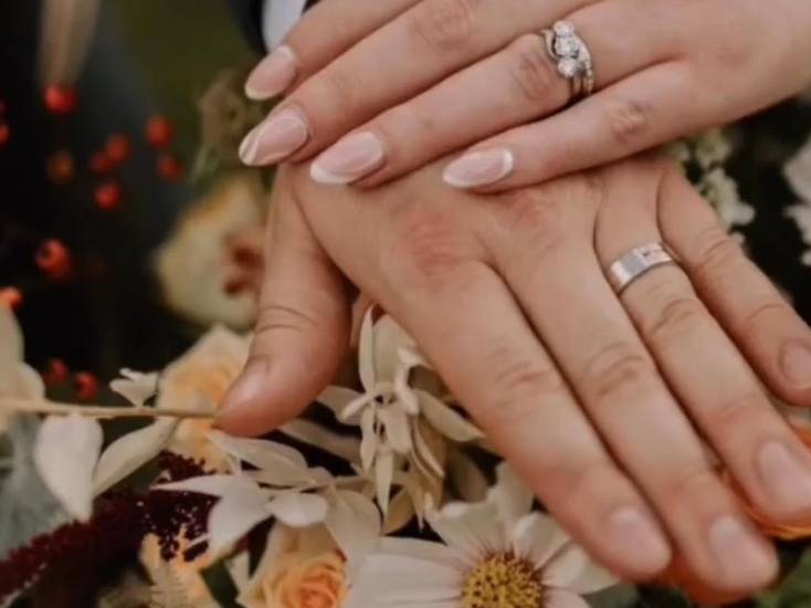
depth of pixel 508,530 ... 471 millimetres
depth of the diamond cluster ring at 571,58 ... 573 millimetres
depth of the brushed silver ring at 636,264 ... 536 millimetres
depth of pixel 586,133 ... 558 millimetres
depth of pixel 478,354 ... 514 millimetres
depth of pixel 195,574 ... 506 millimetres
